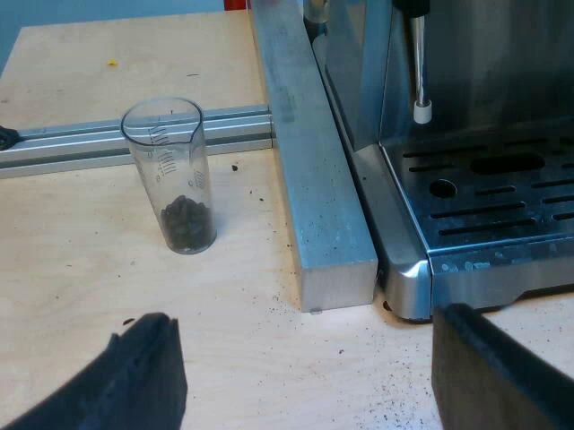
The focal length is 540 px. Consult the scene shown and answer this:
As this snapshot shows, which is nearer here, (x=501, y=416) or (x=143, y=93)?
(x=501, y=416)

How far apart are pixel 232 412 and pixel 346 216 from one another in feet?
0.481

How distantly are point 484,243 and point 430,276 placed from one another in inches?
1.62

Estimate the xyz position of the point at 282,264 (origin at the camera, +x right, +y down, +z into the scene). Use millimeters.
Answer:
(-9, 27, 408)

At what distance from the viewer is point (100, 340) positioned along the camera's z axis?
0.368m

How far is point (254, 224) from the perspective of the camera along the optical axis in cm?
43.7

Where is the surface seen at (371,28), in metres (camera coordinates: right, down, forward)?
(0.051, -0.131, 0.357)

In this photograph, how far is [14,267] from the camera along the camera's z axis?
1.351 feet

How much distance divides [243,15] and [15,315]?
450 millimetres

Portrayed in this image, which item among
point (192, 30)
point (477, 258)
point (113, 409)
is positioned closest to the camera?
point (113, 409)

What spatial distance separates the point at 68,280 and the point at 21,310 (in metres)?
0.037

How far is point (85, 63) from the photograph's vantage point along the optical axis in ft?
1.976

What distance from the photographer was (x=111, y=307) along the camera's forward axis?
38.6cm

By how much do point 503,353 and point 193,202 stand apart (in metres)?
0.306

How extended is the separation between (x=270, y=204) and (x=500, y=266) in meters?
0.191

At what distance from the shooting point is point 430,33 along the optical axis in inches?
14.08

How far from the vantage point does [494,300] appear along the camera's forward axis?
35.8cm

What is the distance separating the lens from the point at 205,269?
40.6cm

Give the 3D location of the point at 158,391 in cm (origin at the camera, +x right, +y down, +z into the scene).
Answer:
(-2.5, 3.0, 10.1)

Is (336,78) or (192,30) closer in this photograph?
(336,78)

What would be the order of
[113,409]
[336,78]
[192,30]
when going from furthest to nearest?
[192,30], [336,78], [113,409]

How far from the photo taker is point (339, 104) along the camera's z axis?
45.6 centimetres

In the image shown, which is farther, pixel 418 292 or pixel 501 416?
pixel 418 292
